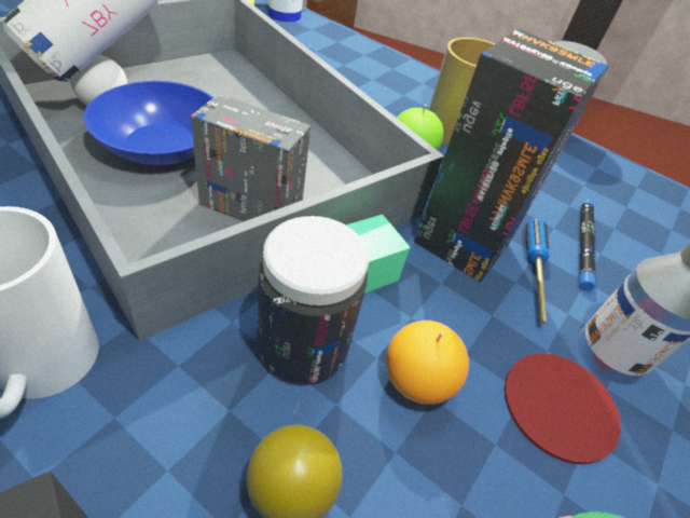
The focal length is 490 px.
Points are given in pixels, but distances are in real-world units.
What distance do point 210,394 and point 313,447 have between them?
4.14 inches

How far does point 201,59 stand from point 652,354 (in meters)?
0.62

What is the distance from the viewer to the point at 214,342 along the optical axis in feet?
1.24

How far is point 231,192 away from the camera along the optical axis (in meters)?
0.45

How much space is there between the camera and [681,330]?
350 millimetres

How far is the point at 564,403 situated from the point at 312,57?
437 millimetres

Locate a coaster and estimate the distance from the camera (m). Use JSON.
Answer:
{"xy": [562, 408], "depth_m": 0.378}

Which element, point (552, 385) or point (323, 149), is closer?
point (552, 385)

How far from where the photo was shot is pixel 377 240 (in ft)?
1.37

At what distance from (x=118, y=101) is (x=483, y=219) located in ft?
1.31

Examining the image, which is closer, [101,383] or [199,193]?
[101,383]

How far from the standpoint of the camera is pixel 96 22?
0.47m

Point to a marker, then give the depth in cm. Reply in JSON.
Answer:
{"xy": [587, 247], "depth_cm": 49.9}

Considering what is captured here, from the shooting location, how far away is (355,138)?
0.55 m

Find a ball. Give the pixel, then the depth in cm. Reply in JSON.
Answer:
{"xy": [294, 474], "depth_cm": 26.7}

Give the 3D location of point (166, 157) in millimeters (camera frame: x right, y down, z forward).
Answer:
(-169, -97, 465)

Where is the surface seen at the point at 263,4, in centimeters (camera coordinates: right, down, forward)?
(-13.7, -42.8, 82.5)

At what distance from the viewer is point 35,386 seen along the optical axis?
1.048 feet

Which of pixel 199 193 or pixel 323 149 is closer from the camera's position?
pixel 199 193

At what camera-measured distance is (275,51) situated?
0.62m
